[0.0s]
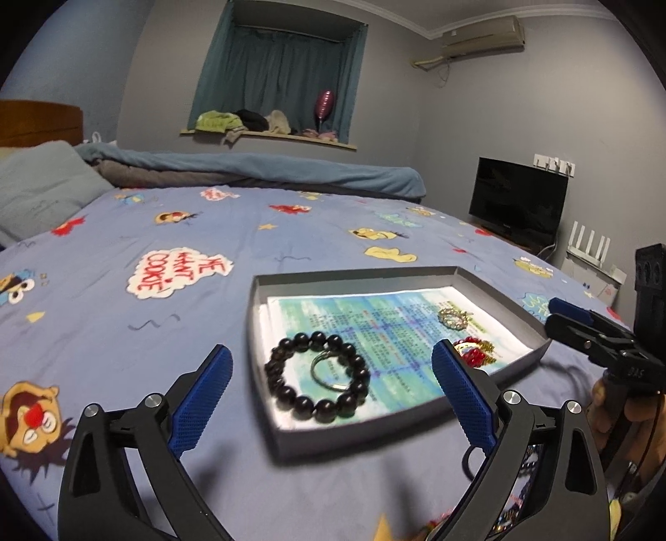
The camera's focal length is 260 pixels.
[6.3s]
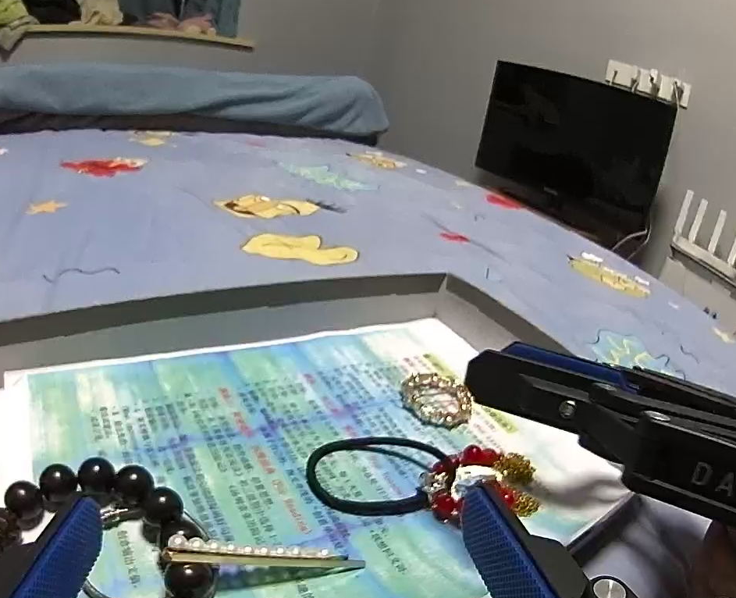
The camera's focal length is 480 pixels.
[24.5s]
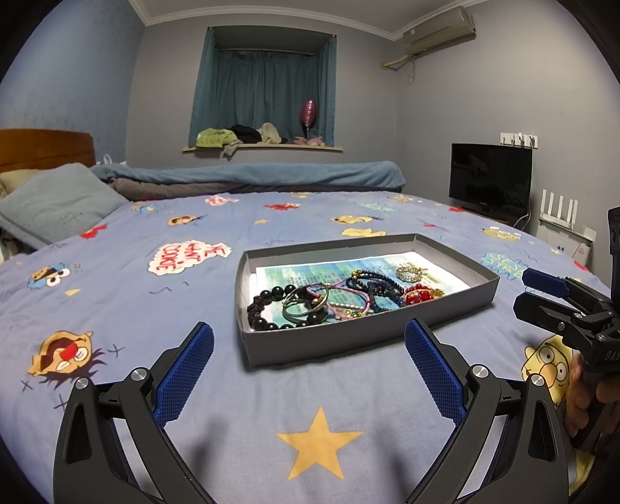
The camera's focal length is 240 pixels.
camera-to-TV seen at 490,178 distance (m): 1.212
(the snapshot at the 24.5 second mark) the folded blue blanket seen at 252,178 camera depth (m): 1.143
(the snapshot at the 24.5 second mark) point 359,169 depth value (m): 1.279
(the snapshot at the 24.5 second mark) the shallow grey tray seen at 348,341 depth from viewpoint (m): 0.184
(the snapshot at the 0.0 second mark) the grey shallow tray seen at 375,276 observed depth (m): 0.319
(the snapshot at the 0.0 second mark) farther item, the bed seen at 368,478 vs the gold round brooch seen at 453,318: gold round brooch
